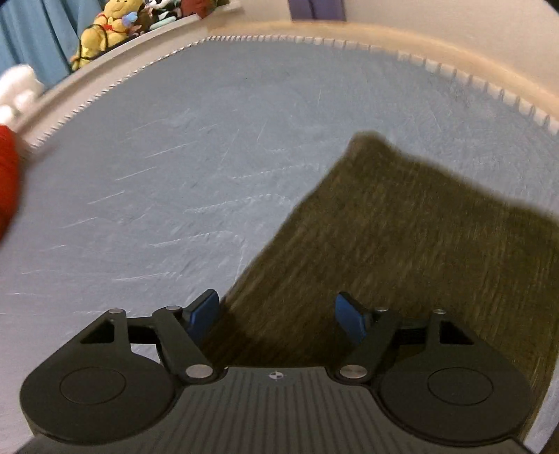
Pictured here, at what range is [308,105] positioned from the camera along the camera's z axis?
12.74 inches

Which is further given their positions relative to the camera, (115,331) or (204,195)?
(204,195)

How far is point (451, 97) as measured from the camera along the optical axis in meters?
0.311

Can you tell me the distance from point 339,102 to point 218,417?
36.7 centimetres

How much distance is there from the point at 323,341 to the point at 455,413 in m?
0.098

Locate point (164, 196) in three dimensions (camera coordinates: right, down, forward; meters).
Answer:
(-0.122, -0.044, 0.255)

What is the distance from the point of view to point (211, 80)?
0.462m

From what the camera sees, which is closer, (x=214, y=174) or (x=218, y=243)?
(x=218, y=243)

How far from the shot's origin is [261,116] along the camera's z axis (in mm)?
322

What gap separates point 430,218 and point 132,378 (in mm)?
190

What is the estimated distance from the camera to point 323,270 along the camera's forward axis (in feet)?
0.512

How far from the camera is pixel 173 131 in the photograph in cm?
34.7

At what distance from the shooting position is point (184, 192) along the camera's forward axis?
25.2cm

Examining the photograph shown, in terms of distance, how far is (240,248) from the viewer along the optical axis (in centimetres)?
19.9

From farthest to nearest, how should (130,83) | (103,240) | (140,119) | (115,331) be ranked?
(130,83)
(140,119)
(103,240)
(115,331)

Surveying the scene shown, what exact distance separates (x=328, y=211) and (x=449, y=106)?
299 millimetres

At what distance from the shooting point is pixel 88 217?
10.40 inches

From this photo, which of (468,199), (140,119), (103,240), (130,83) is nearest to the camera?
(468,199)

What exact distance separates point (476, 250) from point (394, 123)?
0.195m

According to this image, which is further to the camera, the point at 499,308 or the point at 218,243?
the point at 218,243

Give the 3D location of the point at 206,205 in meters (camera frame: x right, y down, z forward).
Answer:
(-0.068, -0.030, 0.235)

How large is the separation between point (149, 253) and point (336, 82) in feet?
1.220

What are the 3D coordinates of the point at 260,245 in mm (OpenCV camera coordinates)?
(-15, 6, 198)
